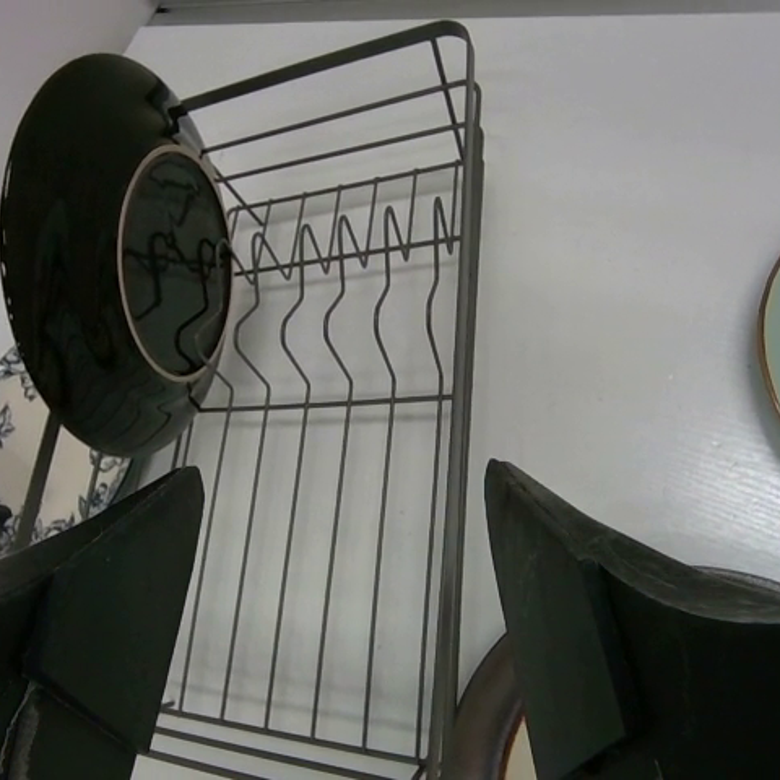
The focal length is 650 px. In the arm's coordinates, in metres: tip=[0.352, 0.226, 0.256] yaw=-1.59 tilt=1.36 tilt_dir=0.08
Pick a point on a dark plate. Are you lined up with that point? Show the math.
Dark plate: pixel (86, 277)
Going straight down, the gripper lands at: (536, 609)
Offset right in the image ≈ -0.160 m
Offset up in the image ≈ 0.138 m
Image right, in the arm's axes = (cos(yaw), sin(yaw)) = (cos(-1.59), sin(-1.59)) = (-0.019, -1.000)
Image up, in the arm's axes = (-sin(yaw), cos(yaw)) = (1.000, -0.019)
Move = offset right × image right + offset up × image up = -0.160 × (-0.019, -1.000) + 0.138 × (1.000, -0.019) = (0.141, 0.157) m
New position = tip + move = (0.352, 0.226) + (0.141, 0.157) = (0.493, 0.383) m
Length of the move = √(0.141² + 0.157²) = 0.211 m
Lined up (within 0.02 m)? 0.211 ≥ 0.02, so no
